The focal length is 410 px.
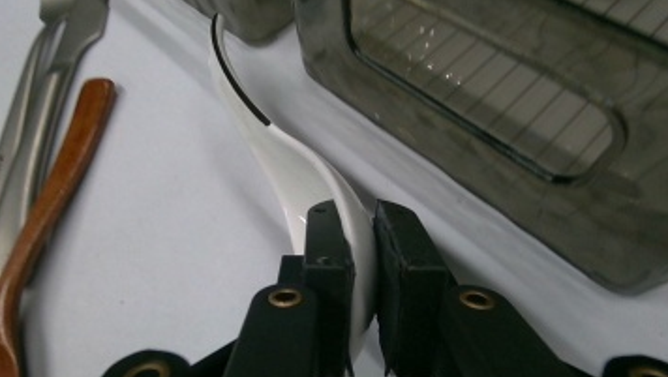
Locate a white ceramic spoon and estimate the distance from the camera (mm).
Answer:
(282, 160), 138 mm

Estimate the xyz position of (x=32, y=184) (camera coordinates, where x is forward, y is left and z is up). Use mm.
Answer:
(163, 125, 2)

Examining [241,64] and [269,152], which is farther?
[241,64]

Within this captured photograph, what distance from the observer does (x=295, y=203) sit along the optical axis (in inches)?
5.20

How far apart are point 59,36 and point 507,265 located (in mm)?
245

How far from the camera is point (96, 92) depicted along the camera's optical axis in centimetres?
18.2

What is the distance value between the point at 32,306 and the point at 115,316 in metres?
0.035

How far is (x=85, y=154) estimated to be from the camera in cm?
16.9

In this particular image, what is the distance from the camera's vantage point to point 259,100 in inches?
7.04

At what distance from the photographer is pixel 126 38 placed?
21.0 centimetres

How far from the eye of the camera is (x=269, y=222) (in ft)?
0.487

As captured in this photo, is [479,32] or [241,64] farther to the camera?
[241,64]

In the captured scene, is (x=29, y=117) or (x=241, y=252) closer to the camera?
(x=241, y=252)

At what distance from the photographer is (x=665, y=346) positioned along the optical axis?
11.9 cm

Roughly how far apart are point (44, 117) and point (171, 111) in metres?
0.060

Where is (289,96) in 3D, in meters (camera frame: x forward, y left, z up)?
(0.178, 0.019, 0.040)

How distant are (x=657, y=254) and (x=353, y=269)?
0.269 ft

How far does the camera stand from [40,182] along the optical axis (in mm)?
166
